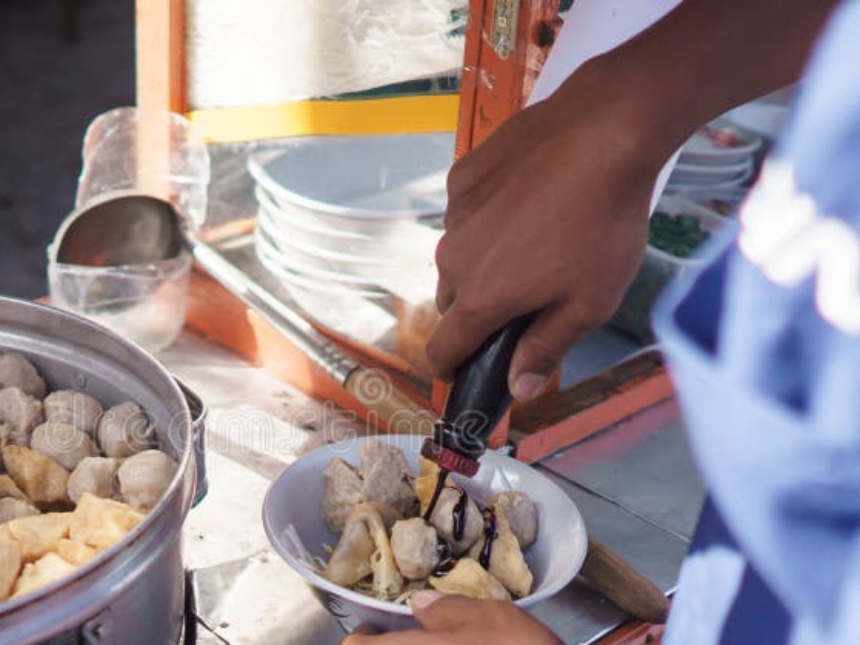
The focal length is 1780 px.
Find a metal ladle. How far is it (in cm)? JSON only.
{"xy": [173, 234], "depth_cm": 111.8}
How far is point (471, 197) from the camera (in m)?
0.75
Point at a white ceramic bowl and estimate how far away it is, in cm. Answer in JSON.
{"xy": [359, 608], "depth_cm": 79.7}
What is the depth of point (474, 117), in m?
0.93
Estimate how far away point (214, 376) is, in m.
1.10
